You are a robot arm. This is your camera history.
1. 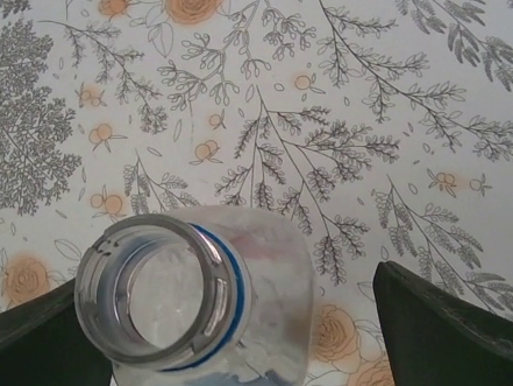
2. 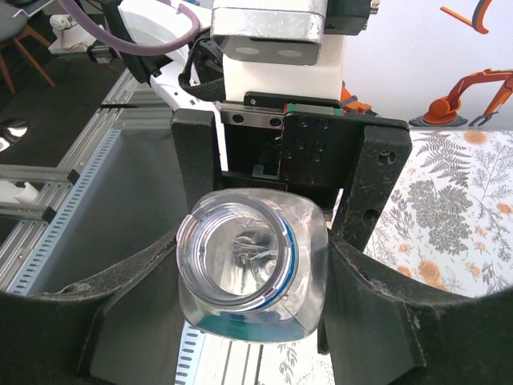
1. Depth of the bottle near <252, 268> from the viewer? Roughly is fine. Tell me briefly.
106 millimetres from the camera.
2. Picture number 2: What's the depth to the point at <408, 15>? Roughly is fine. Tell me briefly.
The point at <408, 15> sits about 561 millimetres away.
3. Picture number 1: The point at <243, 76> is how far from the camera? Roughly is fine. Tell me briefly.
Approximately 275 millimetres.
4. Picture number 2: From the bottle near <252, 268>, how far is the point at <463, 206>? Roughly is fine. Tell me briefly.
About 584 millimetres, straight-line.
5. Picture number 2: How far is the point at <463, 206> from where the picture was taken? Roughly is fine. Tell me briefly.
560 millimetres, roughly.
